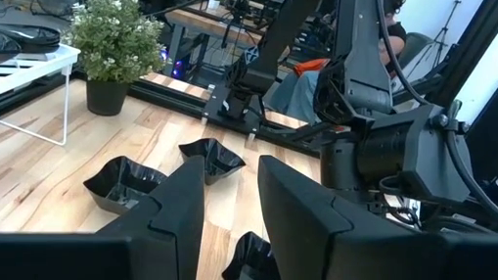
By how much should the gripper move forward to bring its tips level with the glossy black plate at (125, 180)?
A: 2113 mm
B: 1083 mm
C: 285 mm
D: 555 mm
Answer: C
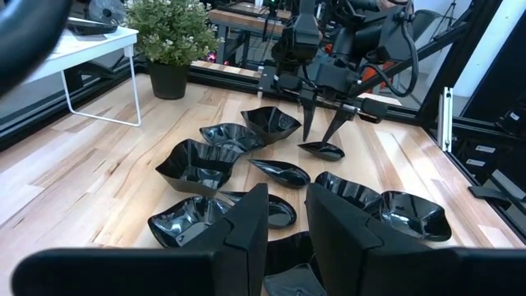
By how much should the gripper move forward to bring its tips level with the black plate at (196, 168)?
A: 136 mm
B: 253 mm
Answer: B
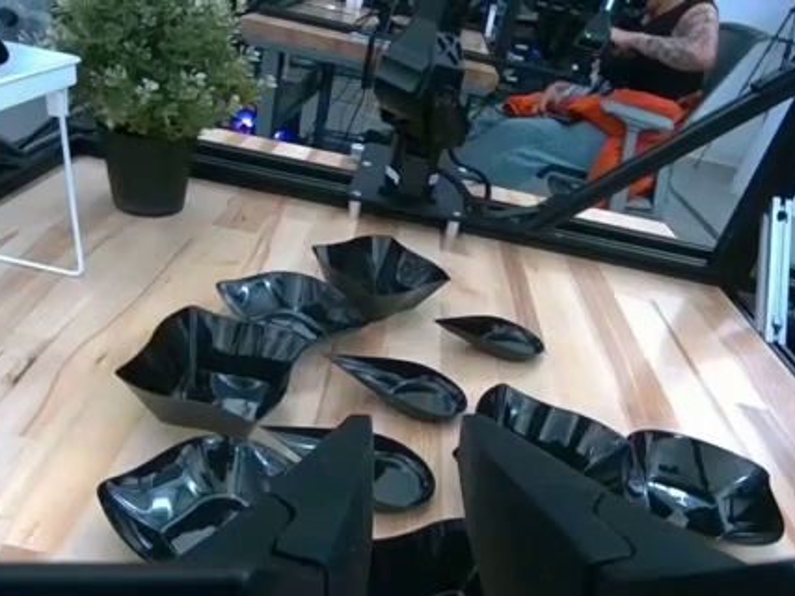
By how much should the gripper move forward to bring its tips level with the black plate at (380, 272)?
A: 240 mm
B: 686 mm
C: 406 mm
D: 1159 mm
Answer: C
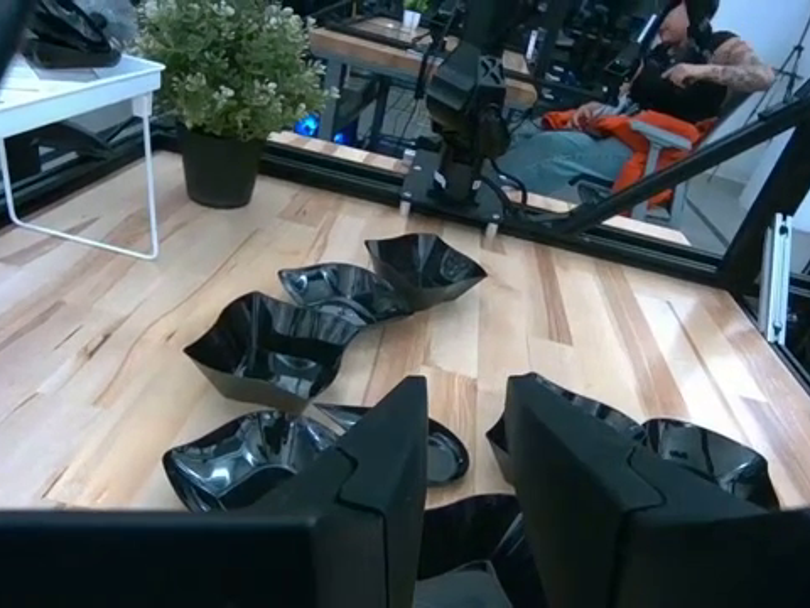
By how much should the gripper move forward to bring its tips level with the black plate at (269, 352)?
A: 135 mm
B: 473 mm
C: 252 mm
D: 72 mm
Answer: C
